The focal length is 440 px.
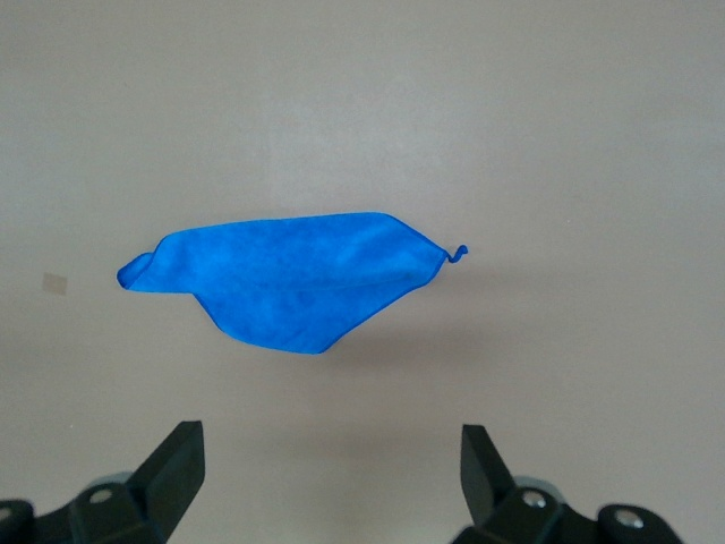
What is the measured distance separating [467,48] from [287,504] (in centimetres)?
62.0

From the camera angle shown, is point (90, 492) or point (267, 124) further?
point (267, 124)

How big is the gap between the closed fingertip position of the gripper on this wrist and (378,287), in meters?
0.379

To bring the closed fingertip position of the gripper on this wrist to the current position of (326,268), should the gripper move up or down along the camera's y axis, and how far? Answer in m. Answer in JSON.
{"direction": "up", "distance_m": 0.067}

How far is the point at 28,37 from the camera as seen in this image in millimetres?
501

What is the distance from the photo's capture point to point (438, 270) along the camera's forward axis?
0.535 meters

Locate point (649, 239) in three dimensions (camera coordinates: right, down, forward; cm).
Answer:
(34.4, -4.1, 52.6)

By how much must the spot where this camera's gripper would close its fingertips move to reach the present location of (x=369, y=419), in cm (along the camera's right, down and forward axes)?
(1.7, 13.1, 40.6)

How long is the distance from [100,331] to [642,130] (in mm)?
707

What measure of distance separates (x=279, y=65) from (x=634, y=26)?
1.324ft

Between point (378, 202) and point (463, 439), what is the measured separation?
1.334ft

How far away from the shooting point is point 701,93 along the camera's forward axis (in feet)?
1.632

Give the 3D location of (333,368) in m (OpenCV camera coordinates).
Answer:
(-0.041, 0.121, 0.560)

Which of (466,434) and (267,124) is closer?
(466,434)

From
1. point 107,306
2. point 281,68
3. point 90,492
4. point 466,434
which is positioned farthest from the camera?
point 107,306

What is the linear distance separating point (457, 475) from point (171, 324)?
0.422 m

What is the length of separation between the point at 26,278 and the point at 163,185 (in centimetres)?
21.7

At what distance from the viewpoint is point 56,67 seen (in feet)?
1.660

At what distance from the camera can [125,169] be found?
20.62 inches

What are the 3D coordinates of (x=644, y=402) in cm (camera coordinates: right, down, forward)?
(35.9, 16.7, 56.0)

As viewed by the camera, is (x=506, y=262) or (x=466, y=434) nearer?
(x=466, y=434)

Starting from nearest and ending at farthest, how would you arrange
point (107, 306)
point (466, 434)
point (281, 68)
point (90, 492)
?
point (90, 492)
point (466, 434)
point (281, 68)
point (107, 306)

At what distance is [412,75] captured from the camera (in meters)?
0.500

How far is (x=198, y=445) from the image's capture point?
0.146 m

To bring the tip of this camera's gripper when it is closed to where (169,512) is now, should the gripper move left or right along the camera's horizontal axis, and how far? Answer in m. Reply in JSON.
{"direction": "left", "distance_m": 0.045}

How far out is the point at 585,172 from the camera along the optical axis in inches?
20.25

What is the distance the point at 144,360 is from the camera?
0.562 metres
